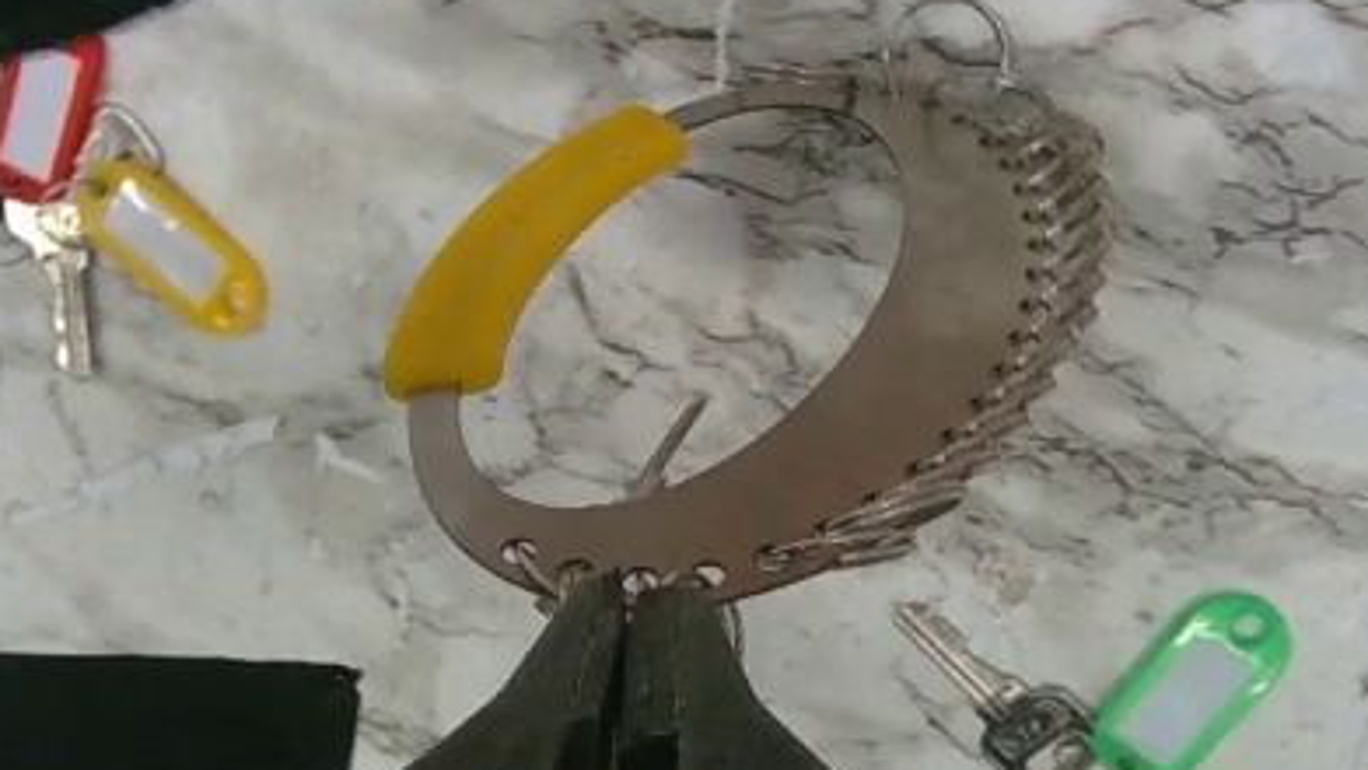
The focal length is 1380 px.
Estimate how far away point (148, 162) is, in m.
0.31
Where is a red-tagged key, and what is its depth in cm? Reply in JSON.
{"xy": [50, 92], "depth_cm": 30.7}
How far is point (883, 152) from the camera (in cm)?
26.2
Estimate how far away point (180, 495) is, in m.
0.34
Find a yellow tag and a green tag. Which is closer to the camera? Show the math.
Yellow tag: at (138, 215), depth ≈ 31.0 cm
Green tag: at (1208, 670), depth ≈ 27.8 cm
Depths: 27.8 < 31.0
Closer: green tag
